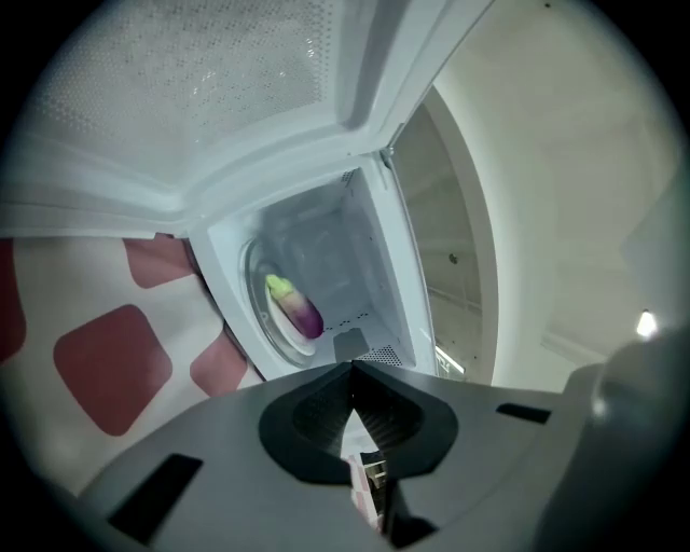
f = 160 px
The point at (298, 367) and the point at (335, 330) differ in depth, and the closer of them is the point at (298, 367).
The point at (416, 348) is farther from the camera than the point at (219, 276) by 6.3 cm.
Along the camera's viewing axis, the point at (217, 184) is 9.8 cm out.
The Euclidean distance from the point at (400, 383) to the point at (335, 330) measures 35.8 cm.
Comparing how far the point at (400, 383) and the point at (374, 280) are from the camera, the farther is the point at (374, 280).
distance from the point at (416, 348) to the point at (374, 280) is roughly 19.5 cm
